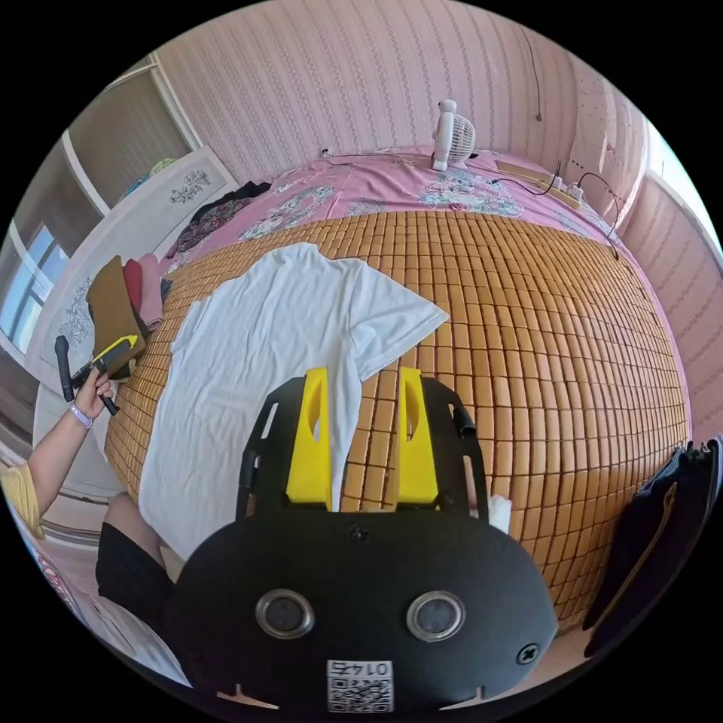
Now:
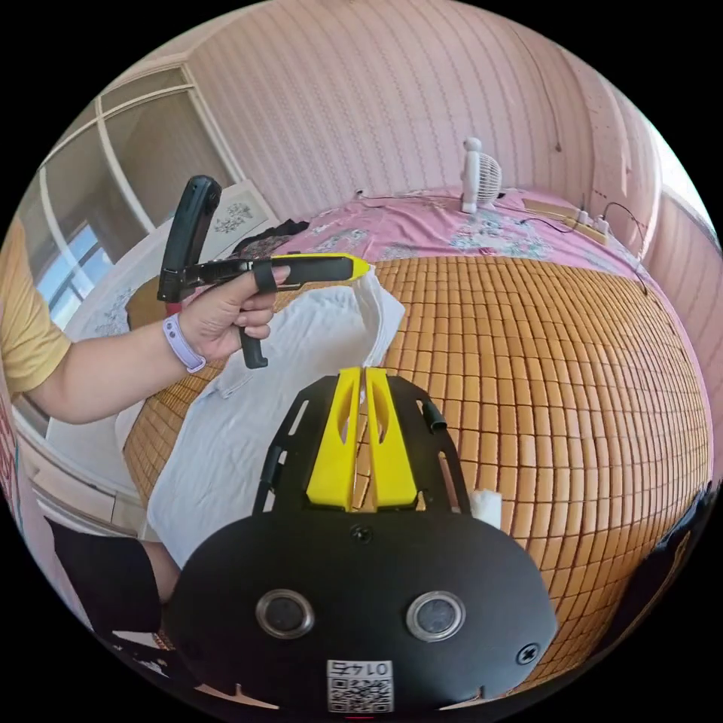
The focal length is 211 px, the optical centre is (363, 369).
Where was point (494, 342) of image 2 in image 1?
[464, 291]
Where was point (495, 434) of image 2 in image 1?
[469, 376]
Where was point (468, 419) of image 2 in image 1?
[442, 363]
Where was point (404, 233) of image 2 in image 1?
[371, 188]
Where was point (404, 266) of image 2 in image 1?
[372, 220]
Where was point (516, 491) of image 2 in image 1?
[494, 430]
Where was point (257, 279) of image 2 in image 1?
moved
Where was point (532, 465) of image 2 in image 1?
[507, 405]
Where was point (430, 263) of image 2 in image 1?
[399, 217]
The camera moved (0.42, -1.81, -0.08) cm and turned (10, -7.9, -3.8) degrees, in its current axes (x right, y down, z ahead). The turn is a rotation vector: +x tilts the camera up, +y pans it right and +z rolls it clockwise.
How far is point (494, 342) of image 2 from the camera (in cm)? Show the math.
Same point in image 1: (464, 291)
Lens distortion: too large to triangulate
Estimated depth ≈ 30.7 cm
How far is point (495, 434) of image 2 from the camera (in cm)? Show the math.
Same point in image 1: (469, 376)
Lens distortion: too large to triangulate
Estimated depth ≈ 23.2 cm
